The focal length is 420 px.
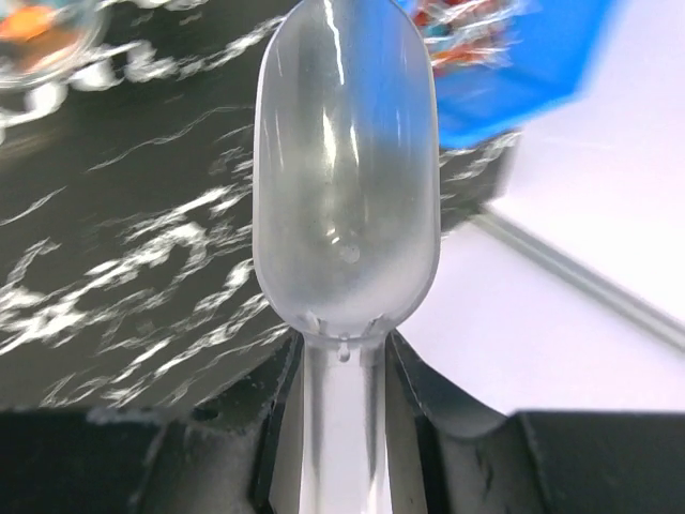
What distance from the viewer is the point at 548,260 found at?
0.662 meters

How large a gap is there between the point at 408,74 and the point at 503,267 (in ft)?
1.963

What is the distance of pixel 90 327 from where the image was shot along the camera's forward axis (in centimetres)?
34.7

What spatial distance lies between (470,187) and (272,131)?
0.599m

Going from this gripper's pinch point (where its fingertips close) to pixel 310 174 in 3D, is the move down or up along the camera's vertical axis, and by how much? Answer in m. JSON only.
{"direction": "up", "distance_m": 0.044}

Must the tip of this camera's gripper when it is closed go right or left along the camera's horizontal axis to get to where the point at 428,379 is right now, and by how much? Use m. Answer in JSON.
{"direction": "right", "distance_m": 0.018}

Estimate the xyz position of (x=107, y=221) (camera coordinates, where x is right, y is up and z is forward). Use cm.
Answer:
(-17.5, 3.0, 30.4)

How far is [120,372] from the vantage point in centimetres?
39.9

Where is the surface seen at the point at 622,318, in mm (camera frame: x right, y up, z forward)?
(397, -82, 598)

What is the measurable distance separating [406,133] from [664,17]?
1.574 feet

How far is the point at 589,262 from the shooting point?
64.7cm

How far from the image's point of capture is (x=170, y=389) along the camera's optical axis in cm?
46.4

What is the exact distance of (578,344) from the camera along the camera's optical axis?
1.887ft

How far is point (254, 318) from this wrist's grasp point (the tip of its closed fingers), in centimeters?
36.2

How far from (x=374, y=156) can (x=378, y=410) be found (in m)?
0.073

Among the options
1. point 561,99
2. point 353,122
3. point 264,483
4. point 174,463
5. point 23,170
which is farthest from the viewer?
point 561,99

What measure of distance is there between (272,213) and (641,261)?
0.632 meters

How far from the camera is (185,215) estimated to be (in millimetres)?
346

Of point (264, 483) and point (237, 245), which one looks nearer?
point (264, 483)

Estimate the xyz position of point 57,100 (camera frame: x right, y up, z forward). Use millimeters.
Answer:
(-168, 94, 241)

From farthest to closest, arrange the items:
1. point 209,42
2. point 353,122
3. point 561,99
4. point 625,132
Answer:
1. point 625,132
2. point 561,99
3. point 209,42
4. point 353,122

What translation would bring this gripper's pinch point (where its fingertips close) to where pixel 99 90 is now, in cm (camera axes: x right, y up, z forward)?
(-14.9, 12.3, 10.3)

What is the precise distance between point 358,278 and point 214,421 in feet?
0.258

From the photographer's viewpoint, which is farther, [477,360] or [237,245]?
[477,360]

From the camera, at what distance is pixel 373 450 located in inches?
4.78

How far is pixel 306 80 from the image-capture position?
11.8cm
